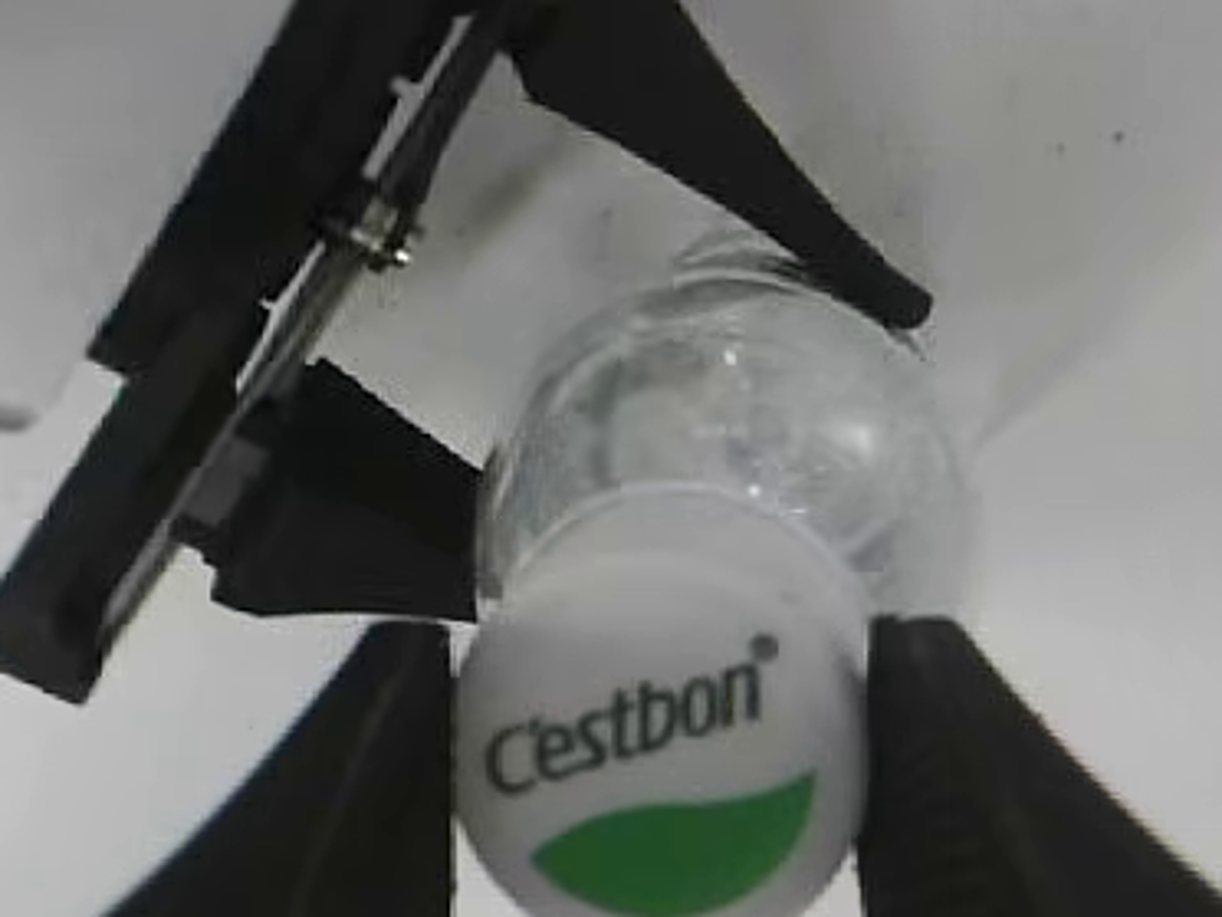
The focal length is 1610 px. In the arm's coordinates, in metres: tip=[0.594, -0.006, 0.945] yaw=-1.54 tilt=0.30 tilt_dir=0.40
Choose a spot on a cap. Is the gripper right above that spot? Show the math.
Cap: pixel (658, 774)
Where the gripper would land: (665, 744)
Offset right in the image ≈ 0.001 m
Offset up in the image ≈ 0.001 m
Image right, in the arm's axes = (cos(yaw), sin(yaw)) = (cos(-1.54), sin(-1.54)) = (0.031, -1.000)
Image up, in the arm's axes = (-sin(yaw), cos(yaw)) = (1.000, 0.031)
Move = offset right * image right + offset up * image up = 0.001 * (0.031, -1.000) + 0.001 * (1.000, 0.031) = (0.001, -0.001) m
Target = tip + move = (0.594, -0.006) + (0.001, -0.001) = (0.595, -0.007) m
Distance to move = sqrt(0.001^2 + (-0.001)^2) = 0.001 m
Lined up (within 0.02 m)? 0.001 < 0.02, so yes
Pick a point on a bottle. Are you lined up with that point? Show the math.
Bottle: pixel (757, 419)
Where the gripper would land: (665, 744)
Offset right in the image ≈ 0.006 m
Offset up in the image ≈ 0.021 m
Image right, in the arm's axes = (cos(yaw), sin(yaw)) = (cos(-1.54), sin(-1.54)) = (0.031, -1.000)
Image up, in the arm's axes = (-sin(yaw), cos(yaw)) = (1.000, 0.031)
Move = offset right * image right + offset up * image up = 0.006 * (0.031, -1.000) + 0.021 * (1.000, 0.031) = (0.021, -0.005) m
Target = tip + move = (0.594, -0.006) + (0.021, -0.005) = (0.615, -0.011) m
Distance to move = sqrt(0.021^2 + (-0.005)^2) = 0.022 m
Lined up (within 0.02 m)? 0.022 >= 0.02, so no
